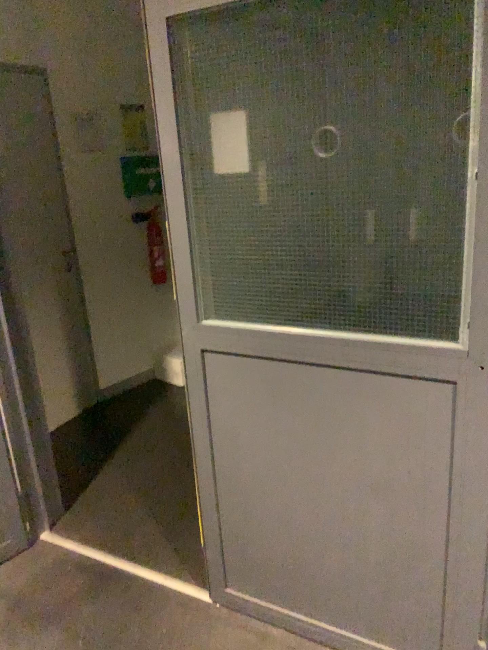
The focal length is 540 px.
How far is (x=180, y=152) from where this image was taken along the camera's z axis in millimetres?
1446

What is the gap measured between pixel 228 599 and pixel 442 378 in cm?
113

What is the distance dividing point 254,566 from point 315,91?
143cm

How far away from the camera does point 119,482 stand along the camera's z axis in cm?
270

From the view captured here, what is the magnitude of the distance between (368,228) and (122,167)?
2615mm

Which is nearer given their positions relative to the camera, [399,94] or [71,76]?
[399,94]

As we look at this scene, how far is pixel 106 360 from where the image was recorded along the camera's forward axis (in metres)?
3.63

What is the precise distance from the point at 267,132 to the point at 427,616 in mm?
1360

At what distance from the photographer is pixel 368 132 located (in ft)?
4.01

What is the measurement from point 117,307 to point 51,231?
0.71 metres

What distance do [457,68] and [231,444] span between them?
115 centimetres

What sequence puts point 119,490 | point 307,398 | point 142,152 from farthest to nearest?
point 142,152 > point 119,490 > point 307,398

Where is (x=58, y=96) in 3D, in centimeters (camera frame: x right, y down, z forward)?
(-105, -126, 309)

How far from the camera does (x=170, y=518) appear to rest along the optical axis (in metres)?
2.39

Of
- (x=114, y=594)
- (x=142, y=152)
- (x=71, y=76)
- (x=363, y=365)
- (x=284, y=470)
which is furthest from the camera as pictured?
(x=142, y=152)

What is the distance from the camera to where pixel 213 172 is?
4.69ft

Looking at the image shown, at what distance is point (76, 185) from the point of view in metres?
3.27

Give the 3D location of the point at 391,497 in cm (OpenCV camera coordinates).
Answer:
(39, 48, 144)

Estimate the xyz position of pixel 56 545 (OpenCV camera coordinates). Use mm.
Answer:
(-776, 947, 2254)

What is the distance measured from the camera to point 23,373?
7.18 ft

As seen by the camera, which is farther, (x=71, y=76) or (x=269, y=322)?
(x=71, y=76)

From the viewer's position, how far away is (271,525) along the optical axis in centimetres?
166
